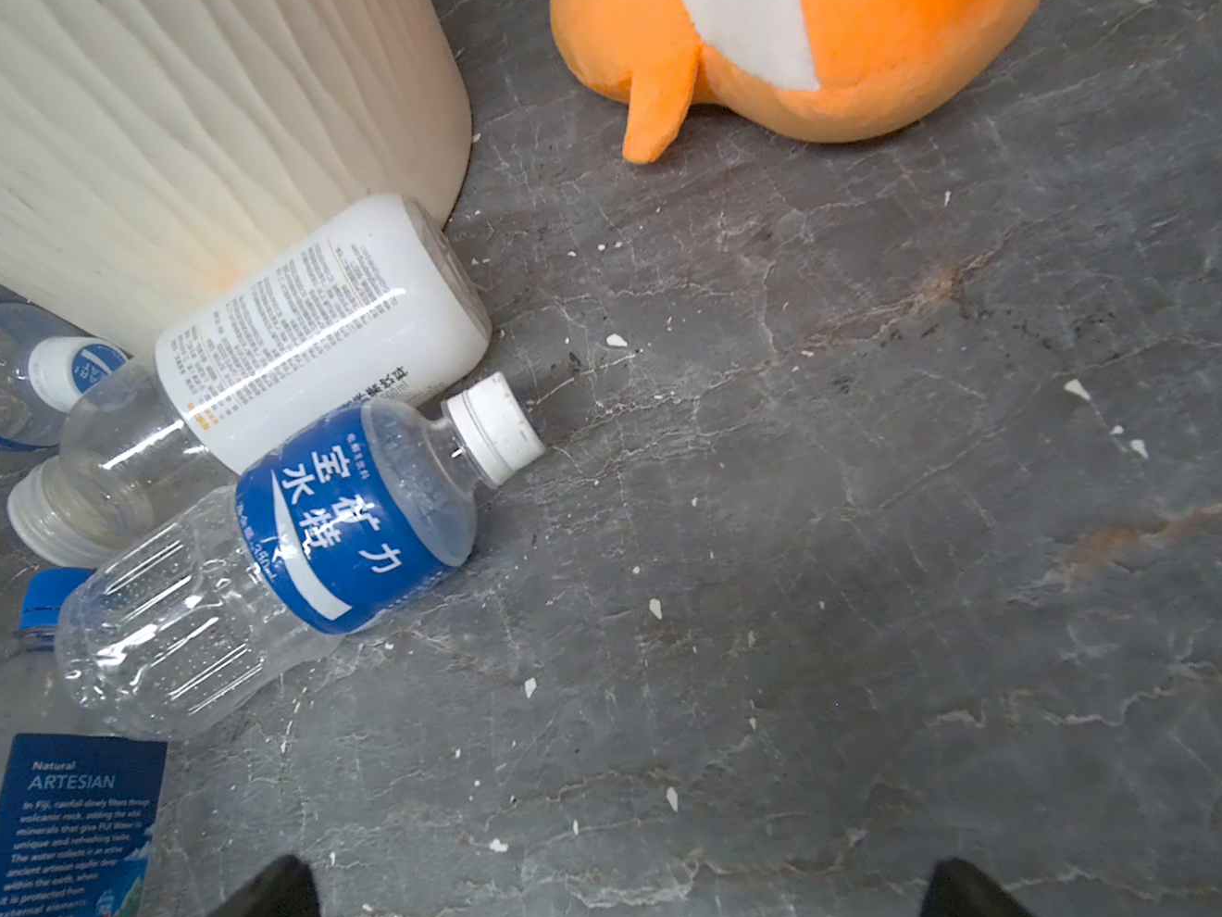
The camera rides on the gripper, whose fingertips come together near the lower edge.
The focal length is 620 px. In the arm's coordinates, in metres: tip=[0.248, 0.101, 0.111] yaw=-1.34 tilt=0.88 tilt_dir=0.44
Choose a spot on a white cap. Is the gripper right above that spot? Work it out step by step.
White cap: at (499, 438)
Where the gripper would land: (701, 839)
Gap right in the picture ≈ -0.054 m
Gap up in the picture ≈ 0.113 m
Picture right, in the arm's axes = (cos(yaw), sin(yaw)) = (cos(-1.34), sin(-1.34)) = (0.229, -0.973)
Picture up, in the arm's axes = (-sin(yaw), cos(yaw)) = (0.973, 0.229)
Move = gap right · picture right + gap up · picture up = -0.054 · (0.229, -0.973) + 0.113 · (0.973, 0.229) = (0.098, 0.078) m
Target = tip + move = (0.248, 0.101) + (0.098, 0.078) = (0.346, 0.179) m
Distance to move = √(0.098² + 0.078²) = 0.125 m
Lined up (within 0.02 m)? 0.125 ≥ 0.02, so no
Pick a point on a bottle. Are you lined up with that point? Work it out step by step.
Bottle: at (357, 318)
Where the gripper would land: (701, 839)
Gap right in the picture ≈ -0.099 m
Gap up in the picture ≈ 0.153 m
Picture right, in the arm's axes = (cos(yaw), sin(yaw)) = (cos(-1.34), sin(-1.34)) = (0.229, -0.973)
Picture up, in the arm's axes = (-sin(yaw), cos(yaw)) = (0.973, 0.229)
Move = gap right · picture right + gap up · picture up = -0.099 · (0.229, -0.973) + 0.153 · (0.973, 0.229) = (0.126, 0.131) m
Target = tip + move = (0.248, 0.101) + (0.126, 0.131) = (0.374, 0.232) m
Distance to move = √(0.126² + 0.131²) = 0.182 m
Lined up (within 0.02 m)? 0.182 ≥ 0.02, so no
